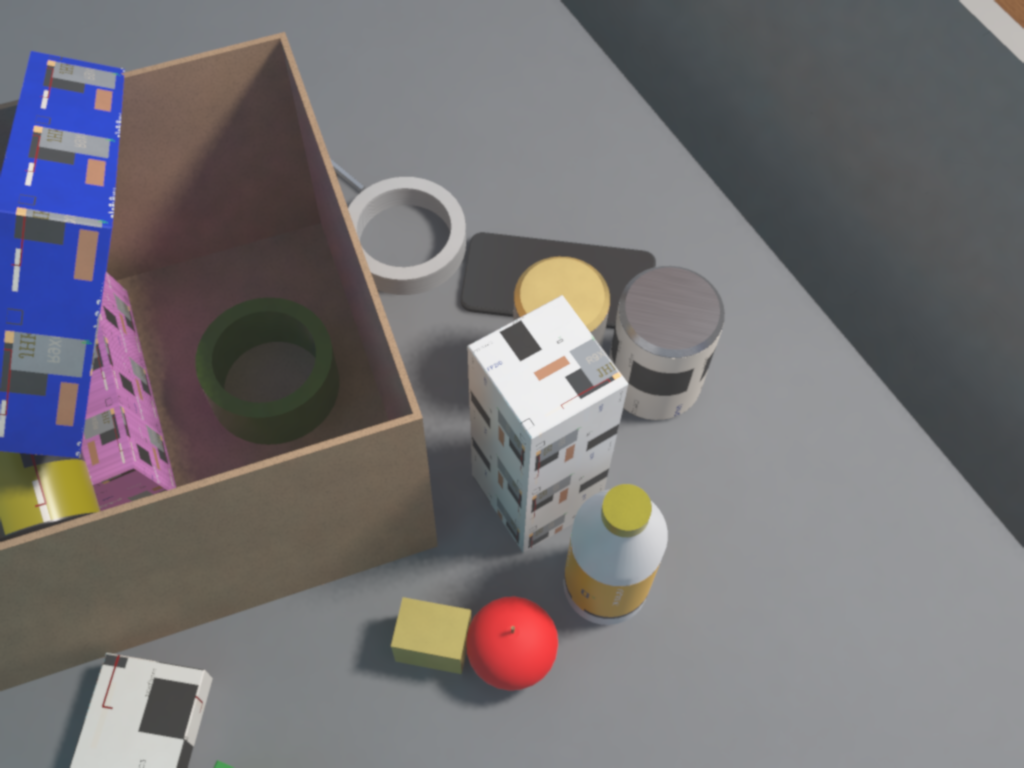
From this vantage point, how far off is the box located at (542, 419)? Measure in cm. 70.5
Could you estimate how far the spot at pixel (771, 738) is from the camera? Measure in cm. 82.6
Given the spot at pixel (476, 271) and the block located at (431, 635), return the one farther from the camera. spot at pixel (476, 271)
does the spot at pixel (323, 126) exceed 80 cm in distance from the camera Yep.
Estimate the real-world distance between the box located at (542, 419) and the block located at (431, 635). Measure in cm. 19.5
Need depth of the spot at pixel (917, 141) from the camera. Measure in cm. 93.1
In this picture, how far from the camera is the spot at pixel (134, 277)? Measure in cm. 97.7
